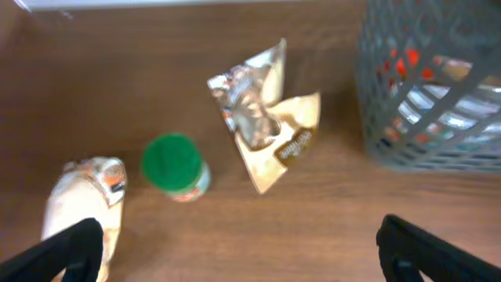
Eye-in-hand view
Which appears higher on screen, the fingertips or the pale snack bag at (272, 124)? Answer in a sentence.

The pale snack bag at (272, 124) is higher in the image.

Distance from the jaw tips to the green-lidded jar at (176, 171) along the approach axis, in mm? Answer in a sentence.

The green-lidded jar at (176, 171) is 173 mm ahead.

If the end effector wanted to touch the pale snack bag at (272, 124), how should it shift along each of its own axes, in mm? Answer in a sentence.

Using the gripper's own axes, the move from the fingertips to the pale snack bag at (272, 124) is 29 mm right, 64 mm down and 261 mm forward.

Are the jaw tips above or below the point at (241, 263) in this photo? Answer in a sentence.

The jaw tips appear above the point at (241, 263) in the photo.

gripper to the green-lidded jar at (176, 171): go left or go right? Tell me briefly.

Should be left.

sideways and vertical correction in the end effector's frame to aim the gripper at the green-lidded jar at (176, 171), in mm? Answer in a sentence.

Move the gripper 84 mm left and 84 mm down.

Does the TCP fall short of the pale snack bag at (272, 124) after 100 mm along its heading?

Yes

